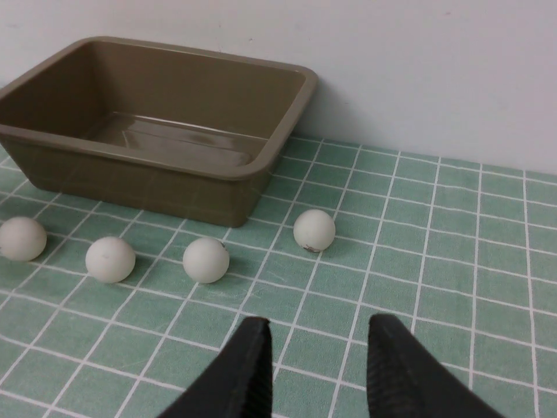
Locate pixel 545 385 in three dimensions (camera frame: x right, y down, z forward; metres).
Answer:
(0.202, 0.134, 0.389)

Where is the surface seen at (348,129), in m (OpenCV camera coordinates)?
(0.087, -0.098, 0.647)

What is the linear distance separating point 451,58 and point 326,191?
19.2 centimetres

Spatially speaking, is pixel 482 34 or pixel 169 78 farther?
pixel 169 78

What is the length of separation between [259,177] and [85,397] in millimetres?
245

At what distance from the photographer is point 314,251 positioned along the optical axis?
493mm

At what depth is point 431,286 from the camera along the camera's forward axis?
0.468 meters

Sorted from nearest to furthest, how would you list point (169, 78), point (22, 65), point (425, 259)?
point (425, 259)
point (169, 78)
point (22, 65)

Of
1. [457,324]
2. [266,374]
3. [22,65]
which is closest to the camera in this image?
[266,374]

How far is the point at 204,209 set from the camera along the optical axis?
51.8 cm

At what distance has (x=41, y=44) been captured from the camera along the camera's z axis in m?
0.711

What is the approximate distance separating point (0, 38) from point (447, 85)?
0.580 metres

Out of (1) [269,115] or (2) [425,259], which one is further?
(1) [269,115]

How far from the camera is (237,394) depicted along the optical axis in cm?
8.3

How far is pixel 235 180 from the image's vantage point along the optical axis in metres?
0.470

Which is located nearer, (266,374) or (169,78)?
(266,374)

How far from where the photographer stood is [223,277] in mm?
479

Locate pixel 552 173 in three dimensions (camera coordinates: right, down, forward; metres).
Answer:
(0.319, -0.041, 0.601)

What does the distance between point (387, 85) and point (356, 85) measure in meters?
0.036

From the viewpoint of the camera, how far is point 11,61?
0.743 m

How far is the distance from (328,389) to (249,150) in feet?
1.086

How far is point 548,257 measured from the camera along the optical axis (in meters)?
0.495

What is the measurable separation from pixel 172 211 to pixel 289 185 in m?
0.132
